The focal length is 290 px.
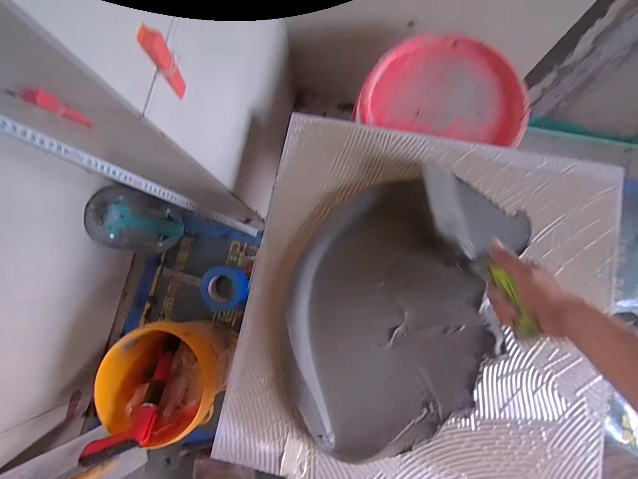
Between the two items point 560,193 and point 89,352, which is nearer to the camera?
point 560,193

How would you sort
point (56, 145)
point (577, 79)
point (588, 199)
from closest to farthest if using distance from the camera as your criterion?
1. point (56, 145)
2. point (588, 199)
3. point (577, 79)

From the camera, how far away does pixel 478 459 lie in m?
0.45

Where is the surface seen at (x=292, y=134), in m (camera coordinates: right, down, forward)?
(-0.050, -0.200, 0.548)

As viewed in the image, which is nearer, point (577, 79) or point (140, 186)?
point (140, 186)

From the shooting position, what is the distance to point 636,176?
2.740 ft

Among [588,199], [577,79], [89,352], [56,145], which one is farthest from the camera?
[89,352]

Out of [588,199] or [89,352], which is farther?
[89,352]

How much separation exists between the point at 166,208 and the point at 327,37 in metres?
0.68

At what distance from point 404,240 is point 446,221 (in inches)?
2.81

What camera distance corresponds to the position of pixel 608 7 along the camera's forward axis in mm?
527

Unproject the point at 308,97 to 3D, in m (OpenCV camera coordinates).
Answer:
(-0.034, -0.453, 0.919)

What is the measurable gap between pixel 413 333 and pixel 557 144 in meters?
0.81

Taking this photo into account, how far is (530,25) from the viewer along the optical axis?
0.64 m

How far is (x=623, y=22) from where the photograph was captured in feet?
1.79

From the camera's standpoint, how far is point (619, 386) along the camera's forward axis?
28.9cm

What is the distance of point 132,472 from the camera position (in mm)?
769

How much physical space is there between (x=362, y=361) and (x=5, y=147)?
2.865 ft

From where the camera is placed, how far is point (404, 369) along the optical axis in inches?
18.59

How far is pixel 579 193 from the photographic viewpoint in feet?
1.68

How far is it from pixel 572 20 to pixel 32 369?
1541 mm

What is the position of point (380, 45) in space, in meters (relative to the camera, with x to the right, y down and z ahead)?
(0.180, -0.570, 0.846)

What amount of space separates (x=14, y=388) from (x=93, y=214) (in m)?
0.51
